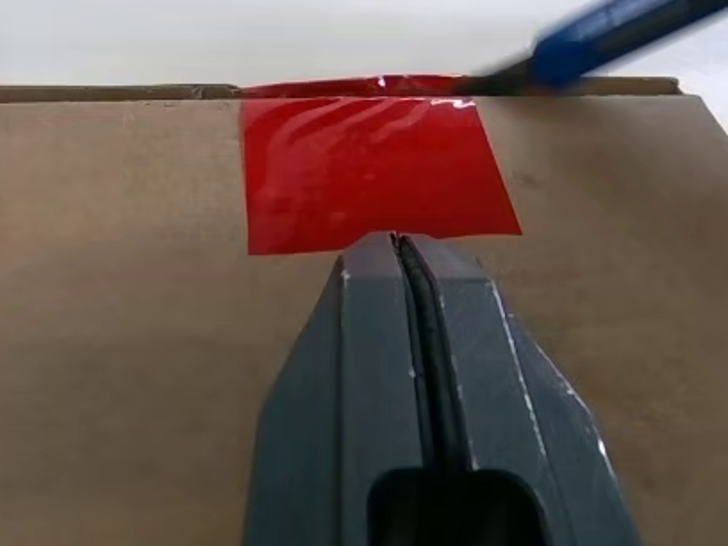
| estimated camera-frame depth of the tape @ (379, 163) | 12.5 centimetres. |
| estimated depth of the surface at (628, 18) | 13.8 centimetres. |
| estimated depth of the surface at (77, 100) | 13.1 centimetres. |
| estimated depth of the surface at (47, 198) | 11.3 centimetres. |
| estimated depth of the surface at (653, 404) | 10.2 centimetres. |
